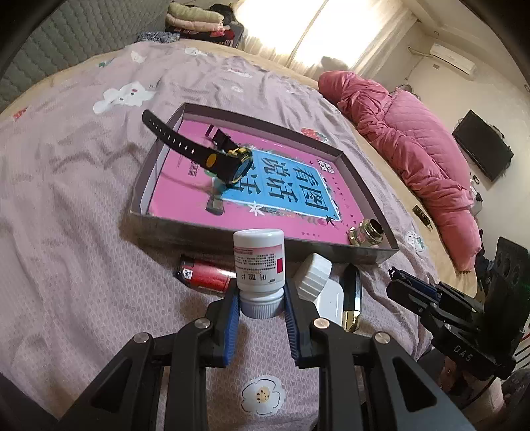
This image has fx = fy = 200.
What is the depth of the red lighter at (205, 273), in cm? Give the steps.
True span: about 2.6 cm
Edge pixels: (199, 292), (210, 262)
Apparent span = sqrt((210 - 199)^2 + (292 - 262)^2) = 32 px
Depth = focal length * true span / apparent span = 200 * 2.6 / 32 = 16.2 cm
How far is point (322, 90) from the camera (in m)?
0.91
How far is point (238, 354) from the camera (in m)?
0.13
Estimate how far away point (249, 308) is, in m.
0.10
